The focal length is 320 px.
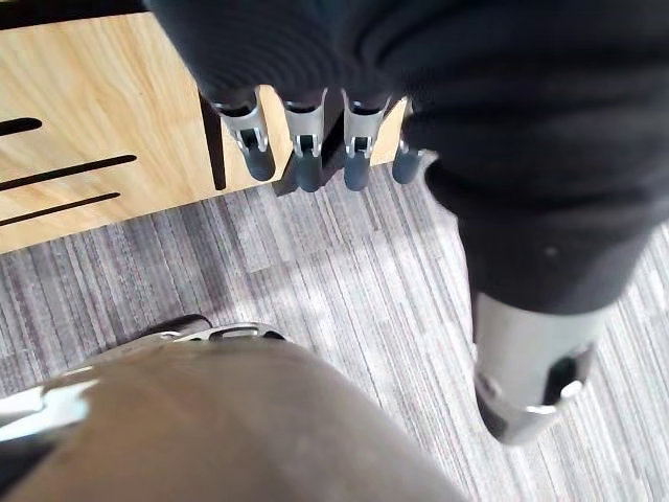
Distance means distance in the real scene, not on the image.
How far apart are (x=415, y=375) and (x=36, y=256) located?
2.595ft

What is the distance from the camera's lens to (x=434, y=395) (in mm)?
699

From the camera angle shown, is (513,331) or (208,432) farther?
(208,432)

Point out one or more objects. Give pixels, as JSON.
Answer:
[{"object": "produce stand", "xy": [95, 115]}]

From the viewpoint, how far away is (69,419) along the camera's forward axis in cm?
10.7

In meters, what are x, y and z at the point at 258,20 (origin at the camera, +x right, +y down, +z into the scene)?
(-0.019, -0.053, 0.069)

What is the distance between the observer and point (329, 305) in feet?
2.206

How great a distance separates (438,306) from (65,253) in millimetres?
766

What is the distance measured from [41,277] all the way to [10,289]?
0.175 ft

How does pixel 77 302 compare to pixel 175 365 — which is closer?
pixel 175 365

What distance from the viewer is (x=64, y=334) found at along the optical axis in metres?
0.575

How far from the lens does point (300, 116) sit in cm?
14.6

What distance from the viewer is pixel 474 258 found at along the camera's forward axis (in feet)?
0.215

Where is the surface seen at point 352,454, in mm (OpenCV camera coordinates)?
(3, 55, 89)

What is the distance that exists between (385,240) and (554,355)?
0.654 meters

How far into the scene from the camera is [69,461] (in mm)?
85

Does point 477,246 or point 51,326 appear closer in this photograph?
point 477,246

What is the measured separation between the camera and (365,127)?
150 millimetres
